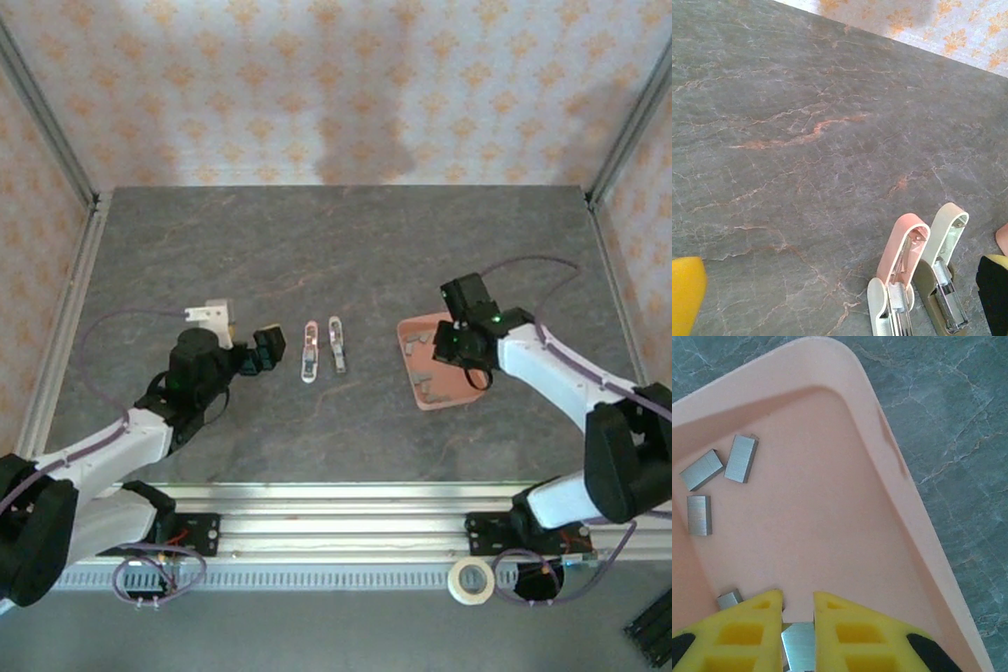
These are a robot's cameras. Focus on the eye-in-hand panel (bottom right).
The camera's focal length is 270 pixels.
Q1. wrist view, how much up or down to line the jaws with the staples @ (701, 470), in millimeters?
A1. up 18 millimeters

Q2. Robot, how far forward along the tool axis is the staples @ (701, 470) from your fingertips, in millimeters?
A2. 86 millimeters

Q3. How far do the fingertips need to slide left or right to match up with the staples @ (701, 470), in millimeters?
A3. left 59 millimeters

